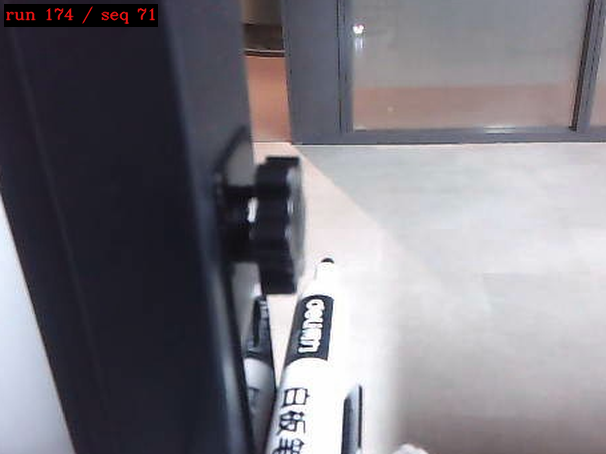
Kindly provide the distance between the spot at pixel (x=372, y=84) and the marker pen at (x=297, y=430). 250.8 centimetres
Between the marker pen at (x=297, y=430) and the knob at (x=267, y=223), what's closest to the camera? The knob
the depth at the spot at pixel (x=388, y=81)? 251.1 centimetres
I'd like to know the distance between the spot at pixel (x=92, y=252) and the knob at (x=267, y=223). 2.4 centimetres
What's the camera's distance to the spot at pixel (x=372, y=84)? 251.9 centimetres
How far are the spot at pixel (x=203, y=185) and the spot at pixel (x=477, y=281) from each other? 165.6 centimetres
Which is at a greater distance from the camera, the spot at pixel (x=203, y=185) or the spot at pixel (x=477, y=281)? The spot at pixel (x=477, y=281)
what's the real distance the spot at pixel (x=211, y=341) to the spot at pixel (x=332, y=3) 247.0 centimetres
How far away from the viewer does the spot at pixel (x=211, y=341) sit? 8.9 centimetres
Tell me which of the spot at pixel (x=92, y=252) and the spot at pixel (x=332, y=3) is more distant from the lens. The spot at pixel (x=332, y=3)
